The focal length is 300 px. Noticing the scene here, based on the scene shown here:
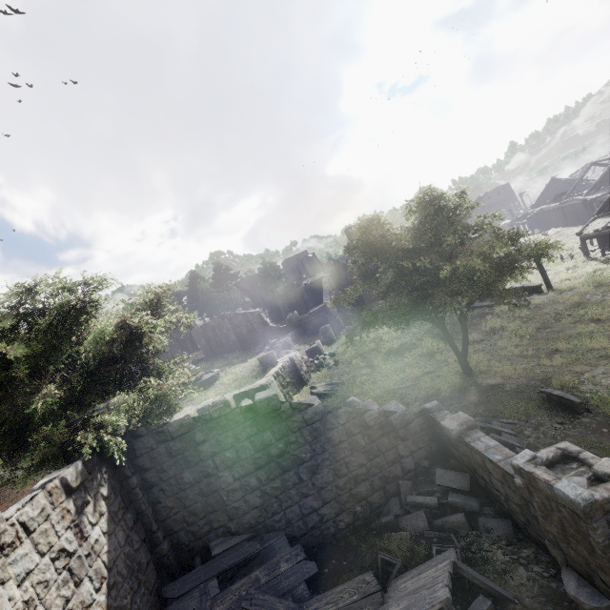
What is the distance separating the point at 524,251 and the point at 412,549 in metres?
13.2

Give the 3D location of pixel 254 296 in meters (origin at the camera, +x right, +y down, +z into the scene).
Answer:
(-11.24, -1.79, 67.25)

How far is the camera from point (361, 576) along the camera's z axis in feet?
23.4

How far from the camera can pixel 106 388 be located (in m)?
10.3

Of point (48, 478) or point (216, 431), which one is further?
point (216, 431)

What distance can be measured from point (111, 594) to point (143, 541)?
161 centimetres

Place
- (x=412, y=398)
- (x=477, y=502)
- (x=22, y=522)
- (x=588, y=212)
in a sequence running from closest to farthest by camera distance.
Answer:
(x=22, y=522), (x=477, y=502), (x=412, y=398), (x=588, y=212)

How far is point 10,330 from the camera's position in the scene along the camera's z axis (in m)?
10.3

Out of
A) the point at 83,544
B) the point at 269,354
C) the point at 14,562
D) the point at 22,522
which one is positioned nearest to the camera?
the point at 14,562

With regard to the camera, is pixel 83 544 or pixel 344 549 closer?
pixel 83 544

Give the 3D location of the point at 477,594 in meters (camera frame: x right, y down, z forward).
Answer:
(3.68, 6.18, 6.52)

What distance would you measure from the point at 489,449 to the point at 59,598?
9.41 m

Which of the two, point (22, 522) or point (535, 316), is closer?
point (22, 522)

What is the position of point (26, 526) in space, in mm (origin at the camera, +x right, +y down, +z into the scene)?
(-4874, 3874, 5332)

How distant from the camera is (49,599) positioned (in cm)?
517

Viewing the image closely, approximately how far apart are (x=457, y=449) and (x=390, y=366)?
12.0 metres

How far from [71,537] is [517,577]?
367 inches

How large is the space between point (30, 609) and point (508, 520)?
10.0 m

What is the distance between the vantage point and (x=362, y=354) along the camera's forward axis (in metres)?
24.4

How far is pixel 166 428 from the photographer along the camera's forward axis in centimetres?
862

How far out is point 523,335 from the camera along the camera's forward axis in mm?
18219

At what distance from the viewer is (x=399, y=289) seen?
14188 millimetres

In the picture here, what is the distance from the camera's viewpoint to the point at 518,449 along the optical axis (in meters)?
9.78
